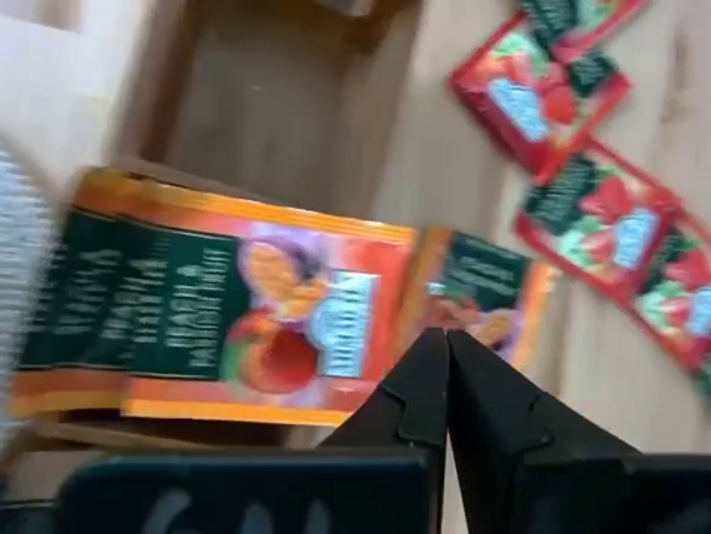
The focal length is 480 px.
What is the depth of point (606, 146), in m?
0.24
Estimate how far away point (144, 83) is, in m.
0.18
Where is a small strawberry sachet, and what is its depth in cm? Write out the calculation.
Pixel: (539, 101)
Endpoints: (487, 41), (587, 132)
Size in the image = sqrt((587 - 487)**2 + (132 - 41)**2) = 135 px
Actual size ~ 6.3 cm
Depth = focal length * actual size / size in the image = 480 * 6.3 / 135 = 22.4 cm
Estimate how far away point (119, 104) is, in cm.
17.5
